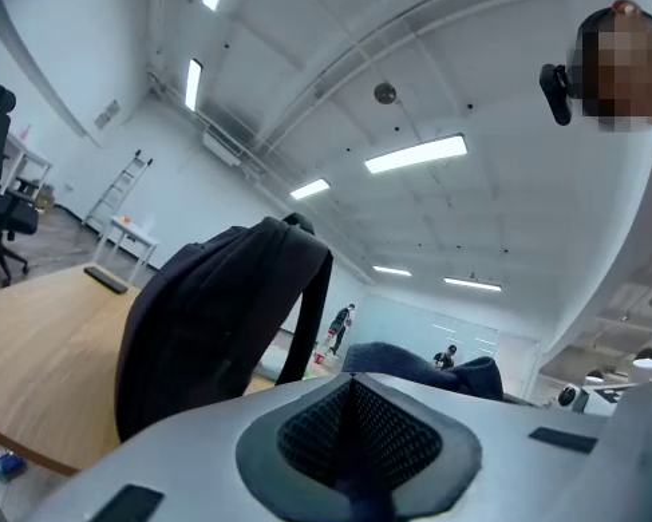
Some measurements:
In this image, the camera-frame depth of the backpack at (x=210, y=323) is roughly 0.7 ft.
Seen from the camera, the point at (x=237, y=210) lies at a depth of 15.2 ft.
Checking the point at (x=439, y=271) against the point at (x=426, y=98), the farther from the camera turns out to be the point at (x=439, y=271).
